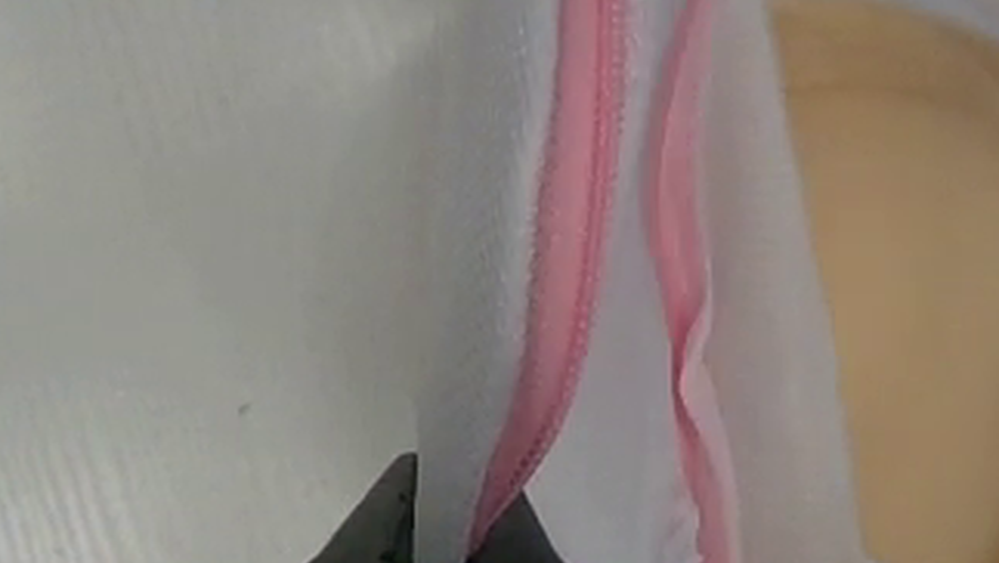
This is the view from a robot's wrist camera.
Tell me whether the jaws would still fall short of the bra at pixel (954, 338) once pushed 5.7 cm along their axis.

Yep

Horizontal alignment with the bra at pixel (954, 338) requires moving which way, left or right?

Right

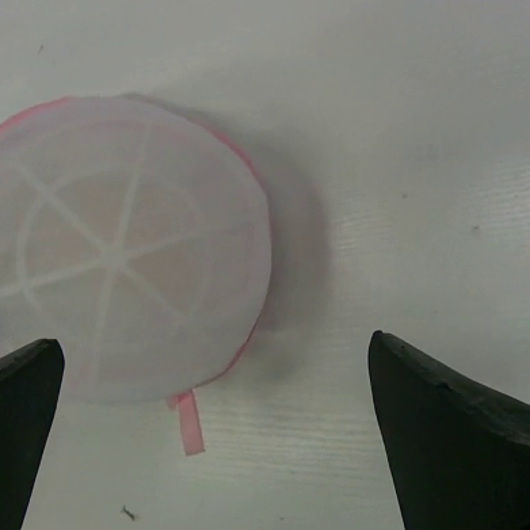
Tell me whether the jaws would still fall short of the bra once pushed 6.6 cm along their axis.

Yep

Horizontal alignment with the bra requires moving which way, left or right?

Left

